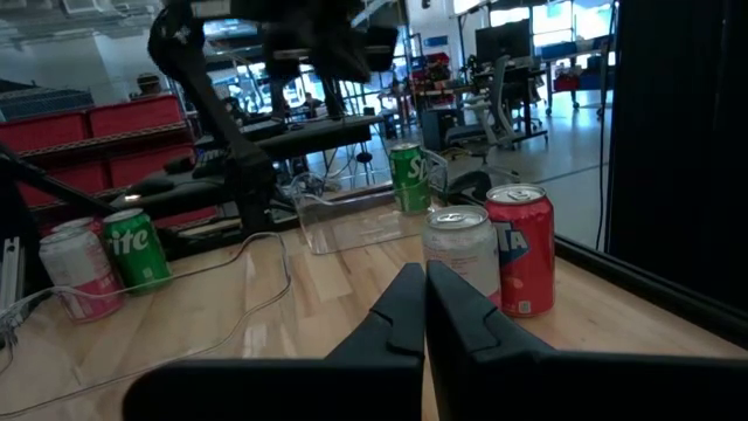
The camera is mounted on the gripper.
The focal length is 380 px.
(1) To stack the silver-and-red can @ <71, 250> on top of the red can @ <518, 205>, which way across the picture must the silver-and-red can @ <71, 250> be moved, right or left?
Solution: Right
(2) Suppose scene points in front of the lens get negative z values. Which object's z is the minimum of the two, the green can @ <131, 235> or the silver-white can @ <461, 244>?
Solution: The green can
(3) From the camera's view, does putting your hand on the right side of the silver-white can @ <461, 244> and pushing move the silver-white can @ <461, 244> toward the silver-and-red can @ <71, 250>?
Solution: Yes
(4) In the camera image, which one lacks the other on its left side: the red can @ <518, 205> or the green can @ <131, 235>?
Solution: The green can
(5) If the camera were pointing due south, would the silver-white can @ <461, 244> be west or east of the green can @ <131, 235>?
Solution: West
